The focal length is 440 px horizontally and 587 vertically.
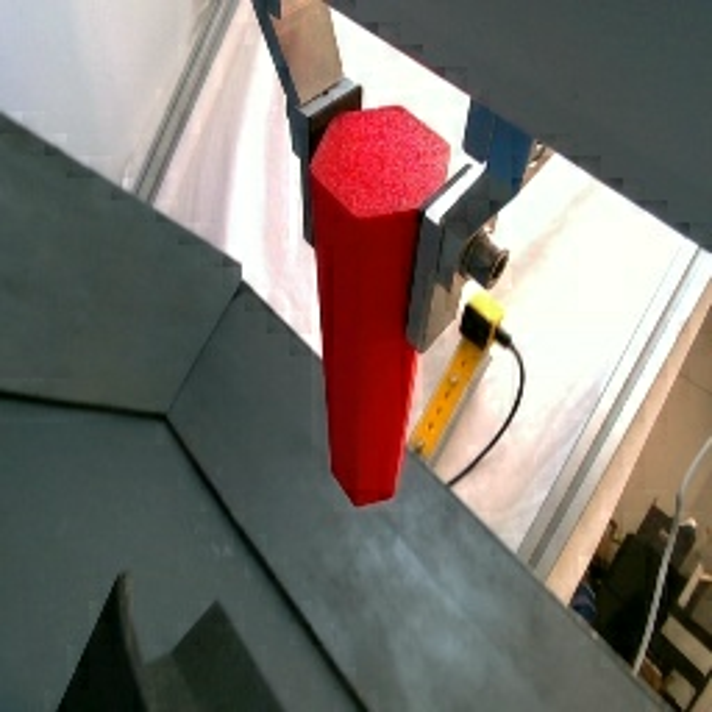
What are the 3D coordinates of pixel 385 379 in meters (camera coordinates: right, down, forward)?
(0.014, 0.006, 0.164)

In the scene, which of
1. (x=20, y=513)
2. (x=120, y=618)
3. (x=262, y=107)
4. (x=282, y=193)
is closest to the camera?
(x=120, y=618)

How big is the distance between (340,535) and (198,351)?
0.287 meters

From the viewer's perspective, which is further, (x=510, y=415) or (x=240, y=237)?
(x=240, y=237)

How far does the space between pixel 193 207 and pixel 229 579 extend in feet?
2.180

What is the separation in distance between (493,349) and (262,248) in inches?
16.83

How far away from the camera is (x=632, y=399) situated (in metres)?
0.510

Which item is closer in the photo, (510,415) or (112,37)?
(510,415)

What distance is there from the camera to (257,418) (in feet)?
1.820

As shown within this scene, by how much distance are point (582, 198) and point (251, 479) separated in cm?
52.1

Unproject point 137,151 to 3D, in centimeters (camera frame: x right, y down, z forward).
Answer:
(-48.5, -36.0, 99.9)

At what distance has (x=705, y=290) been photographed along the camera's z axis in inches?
20.87

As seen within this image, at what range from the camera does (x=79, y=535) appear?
34.1 cm

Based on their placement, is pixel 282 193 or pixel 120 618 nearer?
pixel 120 618

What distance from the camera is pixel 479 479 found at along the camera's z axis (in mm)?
595

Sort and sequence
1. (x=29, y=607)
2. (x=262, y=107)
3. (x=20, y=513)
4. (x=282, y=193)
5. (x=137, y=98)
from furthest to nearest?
(x=137, y=98) > (x=262, y=107) > (x=282, y=193) > (x=20, y=513) > (x=29, y=607)

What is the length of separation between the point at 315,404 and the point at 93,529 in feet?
0.925

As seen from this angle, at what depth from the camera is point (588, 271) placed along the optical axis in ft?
1.895

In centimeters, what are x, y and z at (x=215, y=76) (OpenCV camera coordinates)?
(-28.7, -46.1, 94.1)

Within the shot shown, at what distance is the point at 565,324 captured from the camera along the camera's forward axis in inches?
22.72

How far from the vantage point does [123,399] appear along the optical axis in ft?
1.652

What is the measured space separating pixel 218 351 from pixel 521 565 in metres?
0.437

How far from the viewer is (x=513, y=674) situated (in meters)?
0.409
